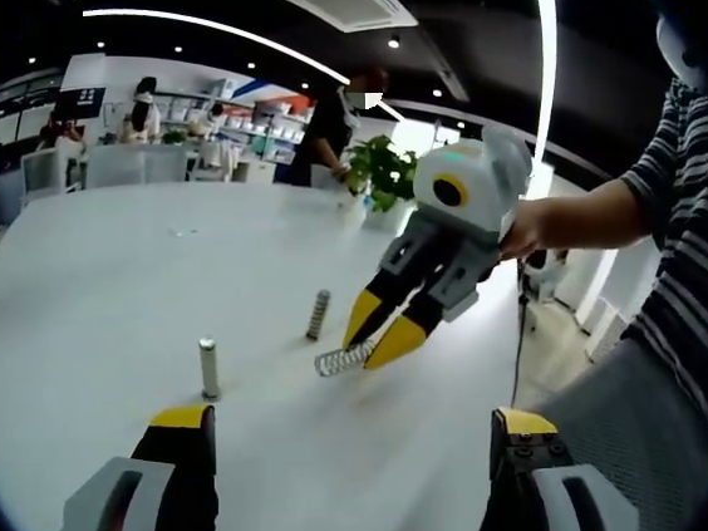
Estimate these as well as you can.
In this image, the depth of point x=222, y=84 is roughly 374 cm.
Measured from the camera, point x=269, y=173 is 307 cm away.
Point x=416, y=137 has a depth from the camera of 532 cm.
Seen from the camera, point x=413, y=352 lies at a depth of 30 cm.
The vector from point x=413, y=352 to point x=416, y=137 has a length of 597 cm.
